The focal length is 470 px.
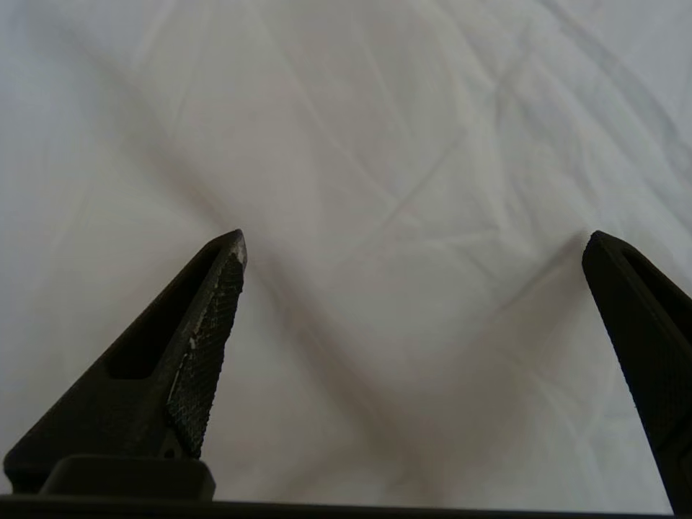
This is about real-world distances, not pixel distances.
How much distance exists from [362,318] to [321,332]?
12mm

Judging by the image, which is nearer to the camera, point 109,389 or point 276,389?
point 109,389

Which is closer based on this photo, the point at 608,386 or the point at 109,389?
the point at 109,389

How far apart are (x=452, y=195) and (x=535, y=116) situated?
30mm

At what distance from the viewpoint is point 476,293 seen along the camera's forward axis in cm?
12.4

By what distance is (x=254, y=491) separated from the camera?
5.27 inches

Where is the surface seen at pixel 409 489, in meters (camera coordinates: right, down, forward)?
(0.018, 0.067, 0.133)

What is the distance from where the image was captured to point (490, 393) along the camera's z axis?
0.411 ft

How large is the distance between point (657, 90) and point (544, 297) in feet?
0.202

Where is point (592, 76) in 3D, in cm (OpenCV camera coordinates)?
(6.5, -4.8, 12.0)

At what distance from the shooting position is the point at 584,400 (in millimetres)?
125

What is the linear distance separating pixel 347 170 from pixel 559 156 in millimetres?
58

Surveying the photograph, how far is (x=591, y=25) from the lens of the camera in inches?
4.75

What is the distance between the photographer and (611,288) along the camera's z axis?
104 millimetres

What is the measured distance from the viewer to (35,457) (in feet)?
0.208

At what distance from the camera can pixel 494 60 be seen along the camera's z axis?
0.125 meters

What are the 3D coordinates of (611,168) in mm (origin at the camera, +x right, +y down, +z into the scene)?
(70, -24, 120)

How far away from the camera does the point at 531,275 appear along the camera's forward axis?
12.3cm

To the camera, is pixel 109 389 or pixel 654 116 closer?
pixel 109 389

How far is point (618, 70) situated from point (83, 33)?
6.76 inches
